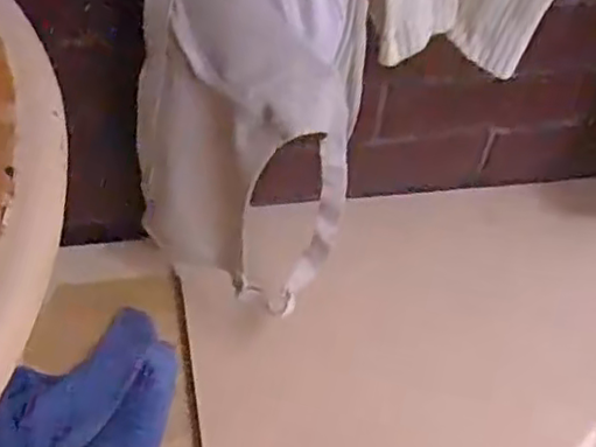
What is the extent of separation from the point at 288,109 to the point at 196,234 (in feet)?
0.540

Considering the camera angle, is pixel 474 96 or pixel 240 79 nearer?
pixel 240 79

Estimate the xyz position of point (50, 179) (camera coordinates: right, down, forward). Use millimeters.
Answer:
(-116, -20, 340)

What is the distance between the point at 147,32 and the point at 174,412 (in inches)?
11.36

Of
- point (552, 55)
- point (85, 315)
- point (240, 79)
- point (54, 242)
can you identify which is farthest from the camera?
point (552, 55)

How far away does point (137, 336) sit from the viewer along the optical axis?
62.4 cm

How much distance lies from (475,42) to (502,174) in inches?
9.50

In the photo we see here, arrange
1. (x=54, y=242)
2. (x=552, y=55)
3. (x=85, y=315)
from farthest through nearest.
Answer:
(x=552, y=55)
(x=85, y=315)
(x=54, y=242)

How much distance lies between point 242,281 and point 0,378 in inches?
13.01

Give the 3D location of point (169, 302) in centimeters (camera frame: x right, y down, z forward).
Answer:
(-11.8, 7.3, 66.4)

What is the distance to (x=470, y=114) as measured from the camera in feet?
2.428

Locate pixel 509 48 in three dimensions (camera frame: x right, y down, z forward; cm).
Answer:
(14.4, -11.9, 55.9)

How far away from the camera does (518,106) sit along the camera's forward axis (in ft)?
2.423

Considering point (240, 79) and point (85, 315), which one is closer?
point (240, 79)

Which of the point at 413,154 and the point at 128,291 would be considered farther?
the point at 413,154

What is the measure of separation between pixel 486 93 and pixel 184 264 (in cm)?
32.3

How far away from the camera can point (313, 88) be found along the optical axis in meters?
0.488

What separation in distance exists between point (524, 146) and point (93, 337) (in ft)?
1.462

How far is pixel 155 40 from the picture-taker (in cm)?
51.8

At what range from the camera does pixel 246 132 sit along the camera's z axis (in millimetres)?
506

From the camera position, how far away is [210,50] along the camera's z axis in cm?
49.5

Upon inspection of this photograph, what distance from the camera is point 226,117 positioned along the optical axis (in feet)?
1.684

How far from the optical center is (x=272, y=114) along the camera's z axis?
0.490 meters
